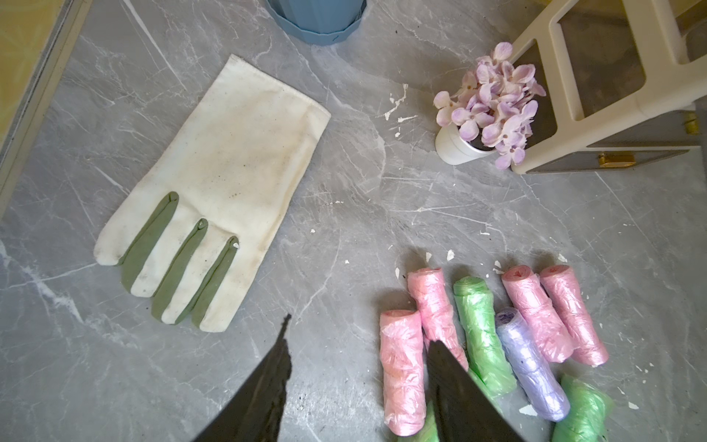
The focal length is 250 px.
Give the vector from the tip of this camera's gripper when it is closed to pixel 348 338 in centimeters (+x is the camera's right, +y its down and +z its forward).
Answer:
(-0.8, 7.3, 16.8)

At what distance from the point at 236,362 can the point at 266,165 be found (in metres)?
0.187

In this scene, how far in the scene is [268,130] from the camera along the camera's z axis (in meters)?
0.276

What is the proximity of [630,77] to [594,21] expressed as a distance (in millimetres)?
70

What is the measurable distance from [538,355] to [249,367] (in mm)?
303

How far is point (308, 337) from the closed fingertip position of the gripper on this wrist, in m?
0.181

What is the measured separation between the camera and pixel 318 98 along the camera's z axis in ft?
0.998

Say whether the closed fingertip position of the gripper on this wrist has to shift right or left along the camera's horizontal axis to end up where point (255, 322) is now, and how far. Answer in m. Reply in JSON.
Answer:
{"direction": "left", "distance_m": 0.101}

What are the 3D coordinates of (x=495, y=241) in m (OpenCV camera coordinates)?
(0.179, 0.032, 0.318)

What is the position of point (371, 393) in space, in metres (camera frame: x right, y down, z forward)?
(0.016, 0.174, 0.258)

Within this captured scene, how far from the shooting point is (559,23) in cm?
27.0

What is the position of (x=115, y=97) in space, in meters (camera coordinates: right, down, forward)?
(-0.252, -0.115, 0.258)

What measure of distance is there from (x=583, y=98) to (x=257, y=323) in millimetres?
396

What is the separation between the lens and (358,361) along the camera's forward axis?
261 millimetres

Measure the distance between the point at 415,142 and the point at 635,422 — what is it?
17.01 inches

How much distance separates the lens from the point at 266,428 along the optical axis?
0.077 meters

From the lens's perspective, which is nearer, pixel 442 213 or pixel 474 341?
pixel 474 341

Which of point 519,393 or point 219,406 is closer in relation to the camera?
point 219,406

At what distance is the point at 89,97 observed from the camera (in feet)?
0.832

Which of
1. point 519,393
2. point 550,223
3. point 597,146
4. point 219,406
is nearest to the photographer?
point 219,406

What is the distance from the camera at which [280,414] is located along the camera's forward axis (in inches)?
3.39

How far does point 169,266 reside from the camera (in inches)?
9.11

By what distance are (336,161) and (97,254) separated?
0.792ft

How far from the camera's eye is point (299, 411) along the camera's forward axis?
0.243m

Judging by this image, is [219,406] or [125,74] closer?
[219,406]

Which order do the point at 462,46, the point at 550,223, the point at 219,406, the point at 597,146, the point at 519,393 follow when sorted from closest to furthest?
the point at 219,406 → the point at 597,146 → the point at 519,393 → the point at 550,223 → the point at 462,46

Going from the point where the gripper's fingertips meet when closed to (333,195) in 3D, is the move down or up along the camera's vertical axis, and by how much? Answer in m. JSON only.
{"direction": "up", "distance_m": 0.072}
